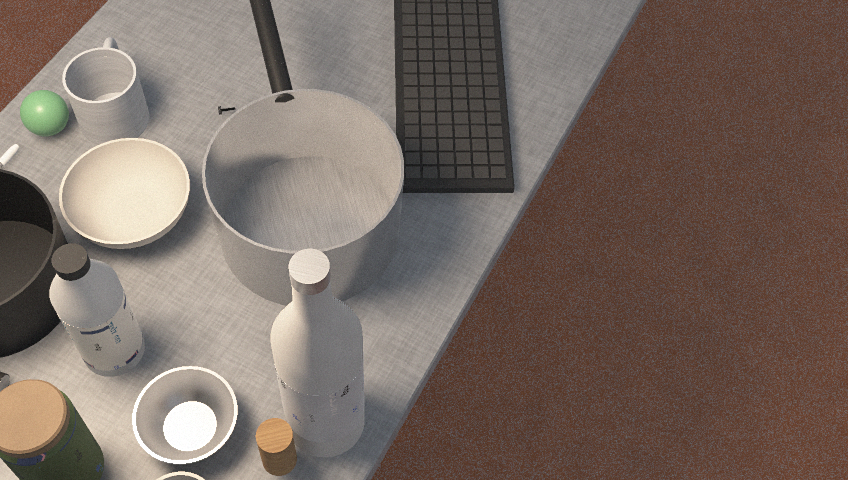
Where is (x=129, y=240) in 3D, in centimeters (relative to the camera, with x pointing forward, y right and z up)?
(111.2, -31.3, -0.1)

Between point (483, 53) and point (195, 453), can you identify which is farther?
point (483, 53)

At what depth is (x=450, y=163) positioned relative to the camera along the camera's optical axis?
3.832 ft

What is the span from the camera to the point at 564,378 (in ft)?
6.20

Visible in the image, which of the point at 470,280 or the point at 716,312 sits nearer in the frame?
the point at 470,280

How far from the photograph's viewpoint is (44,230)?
43.97 inches

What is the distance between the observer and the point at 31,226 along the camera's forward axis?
44.05 inches

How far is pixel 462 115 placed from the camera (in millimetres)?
1204

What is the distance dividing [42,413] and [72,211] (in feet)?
0.97

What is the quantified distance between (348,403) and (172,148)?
0.43 m

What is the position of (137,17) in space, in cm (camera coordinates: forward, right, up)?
(128.5, -35.2, 27.3)

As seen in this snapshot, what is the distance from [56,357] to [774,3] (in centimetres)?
191.0

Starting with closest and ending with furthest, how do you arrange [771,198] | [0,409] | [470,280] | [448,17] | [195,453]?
1. [0,409]
2. [195,453]
3. [470,280]
4. [448,17]
5. [771,198]

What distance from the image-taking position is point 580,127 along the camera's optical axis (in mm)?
2190

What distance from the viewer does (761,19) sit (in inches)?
93.42

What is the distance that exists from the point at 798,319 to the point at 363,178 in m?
1.14

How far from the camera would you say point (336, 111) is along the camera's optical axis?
1.11 m
